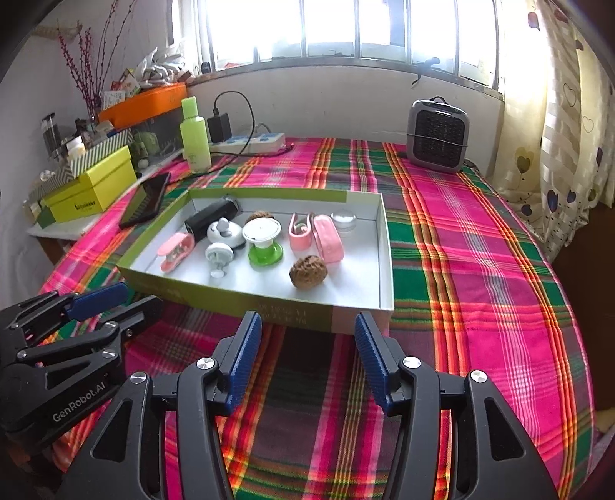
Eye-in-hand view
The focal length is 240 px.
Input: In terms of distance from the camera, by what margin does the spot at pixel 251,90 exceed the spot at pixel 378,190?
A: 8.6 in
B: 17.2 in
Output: A: 8.6 in
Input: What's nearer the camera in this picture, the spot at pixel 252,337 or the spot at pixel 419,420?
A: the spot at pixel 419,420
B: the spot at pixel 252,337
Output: A: the spot at pixel 419,420
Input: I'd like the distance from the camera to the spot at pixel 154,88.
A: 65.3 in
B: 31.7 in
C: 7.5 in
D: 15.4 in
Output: D: 15.4 in
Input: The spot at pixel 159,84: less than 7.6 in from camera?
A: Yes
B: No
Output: B: No
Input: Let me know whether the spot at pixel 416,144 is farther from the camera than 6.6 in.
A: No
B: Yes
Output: B: Yes
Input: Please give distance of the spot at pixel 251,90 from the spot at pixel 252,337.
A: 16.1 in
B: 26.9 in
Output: B: 26.9 in
